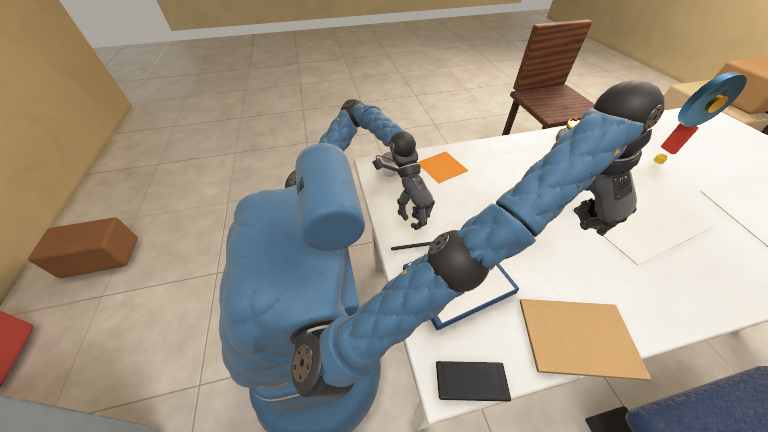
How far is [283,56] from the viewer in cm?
404.1

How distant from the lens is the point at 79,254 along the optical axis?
64.72 inches

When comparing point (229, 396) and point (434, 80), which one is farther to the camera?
point (434, 80)

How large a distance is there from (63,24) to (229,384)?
326.7 cm

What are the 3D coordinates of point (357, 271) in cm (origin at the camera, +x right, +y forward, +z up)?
(-16.1, 176.9, -33.6)

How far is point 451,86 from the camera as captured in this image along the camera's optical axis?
3.39m

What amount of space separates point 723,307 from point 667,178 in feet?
1.82

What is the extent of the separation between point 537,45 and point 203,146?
280.5 cm

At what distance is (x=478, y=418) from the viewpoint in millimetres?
1276

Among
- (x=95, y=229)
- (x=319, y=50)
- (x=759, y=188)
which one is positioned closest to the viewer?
(x=759, y=188)

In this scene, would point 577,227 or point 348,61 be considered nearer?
point 577,227

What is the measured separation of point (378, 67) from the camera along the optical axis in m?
3.77

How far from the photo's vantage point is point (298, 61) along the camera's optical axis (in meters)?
3.92

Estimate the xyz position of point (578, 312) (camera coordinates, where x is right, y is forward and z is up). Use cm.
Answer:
(51.2, 76.9, -25.4)

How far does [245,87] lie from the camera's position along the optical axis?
342.1cm

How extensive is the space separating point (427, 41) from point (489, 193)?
4165mm

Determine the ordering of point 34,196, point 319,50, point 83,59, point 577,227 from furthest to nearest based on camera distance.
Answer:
point 319,50
point 83,59
point 34,196
point 577,227

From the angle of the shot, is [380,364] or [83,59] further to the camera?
[83,59]

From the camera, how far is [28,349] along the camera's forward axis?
1.49 m

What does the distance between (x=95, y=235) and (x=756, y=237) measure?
116.81 inches

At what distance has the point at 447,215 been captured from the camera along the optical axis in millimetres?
1015

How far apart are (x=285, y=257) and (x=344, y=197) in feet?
0.63

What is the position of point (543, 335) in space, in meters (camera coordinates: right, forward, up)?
(0.399, 0.730, -0.299)
